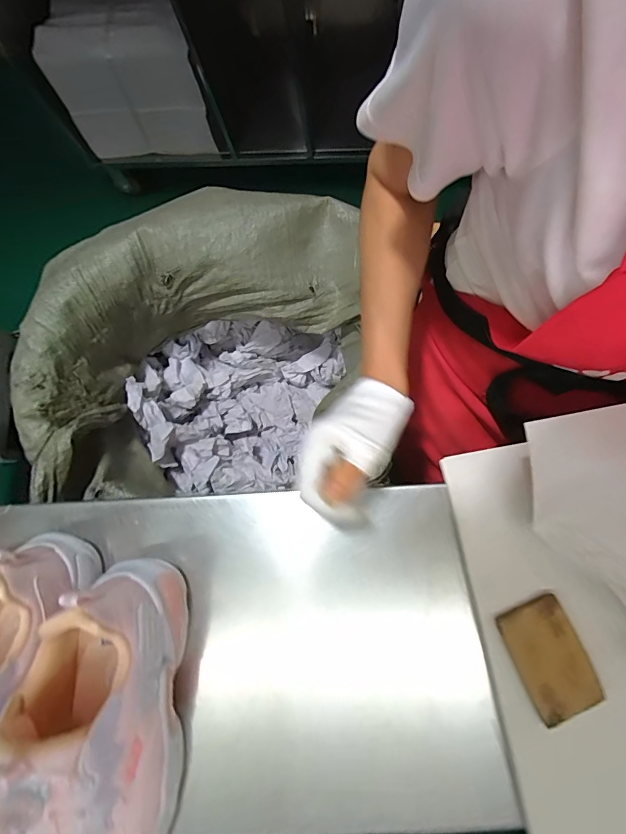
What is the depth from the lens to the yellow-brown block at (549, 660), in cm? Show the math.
Opposite edges: (521, 602), (578, 715)
Actual size parallel to the image plane ≈ 9.2 cm
Size in pixels = √((578 - 521)² + (715 - 602)²) = 127 px
Focal length ≈ 420 px
Distance from the camera = focal length · actual size / size in pixels = 420 · 9.2 / 127 = 30.4 cm
